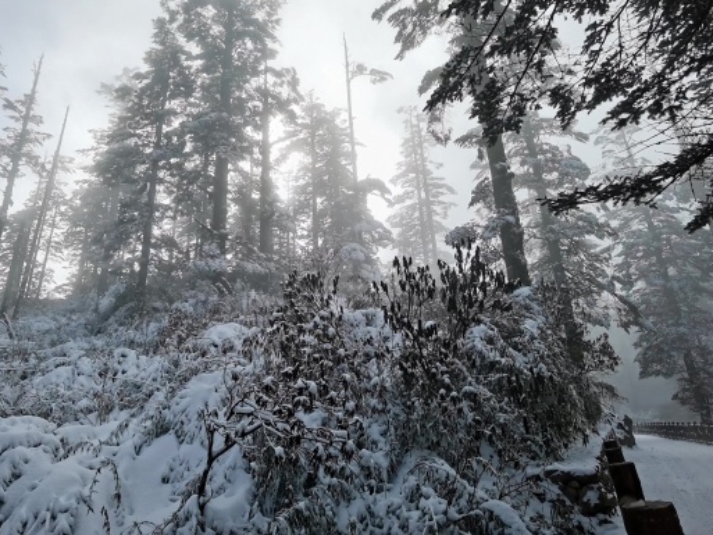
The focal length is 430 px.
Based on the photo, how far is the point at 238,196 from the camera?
22.0 m

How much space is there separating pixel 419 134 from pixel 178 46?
24463mm

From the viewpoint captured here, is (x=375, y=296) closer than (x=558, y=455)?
No

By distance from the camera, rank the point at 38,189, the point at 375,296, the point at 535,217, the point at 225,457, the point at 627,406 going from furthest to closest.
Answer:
the point at 627,406 → the point at 38,189 → the point at 535,217 → the point at 375,296 → the point at 225,457

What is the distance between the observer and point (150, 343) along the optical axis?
10794 mm

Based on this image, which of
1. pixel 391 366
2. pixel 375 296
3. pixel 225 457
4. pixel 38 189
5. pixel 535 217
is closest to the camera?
pixel 225 457

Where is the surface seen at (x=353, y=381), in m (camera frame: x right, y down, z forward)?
(-0.05, 1.25, 4.79)

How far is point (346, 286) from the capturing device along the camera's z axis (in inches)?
812

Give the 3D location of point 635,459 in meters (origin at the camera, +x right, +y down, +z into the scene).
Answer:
(6.35, 4.40, 10.63)

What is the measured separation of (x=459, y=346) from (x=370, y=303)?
2858 millimetres

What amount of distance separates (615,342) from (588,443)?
69376 mm

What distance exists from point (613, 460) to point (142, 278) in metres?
16.1

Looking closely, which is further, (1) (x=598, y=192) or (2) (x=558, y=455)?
(2) (x=558, y=455)

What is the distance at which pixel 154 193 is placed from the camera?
1826cm

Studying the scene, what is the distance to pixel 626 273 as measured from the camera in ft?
90.3

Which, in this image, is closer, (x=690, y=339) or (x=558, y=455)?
(x=558, y=455)

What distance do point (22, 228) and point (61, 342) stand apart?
26806 mm

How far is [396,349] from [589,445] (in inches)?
155

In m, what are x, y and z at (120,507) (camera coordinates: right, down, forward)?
(-2.04, 2.07, 3.56)

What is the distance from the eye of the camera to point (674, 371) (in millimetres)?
24688

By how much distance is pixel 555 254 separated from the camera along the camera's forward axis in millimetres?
18969

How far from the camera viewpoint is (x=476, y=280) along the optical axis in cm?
630

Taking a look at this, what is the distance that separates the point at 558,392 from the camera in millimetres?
6095
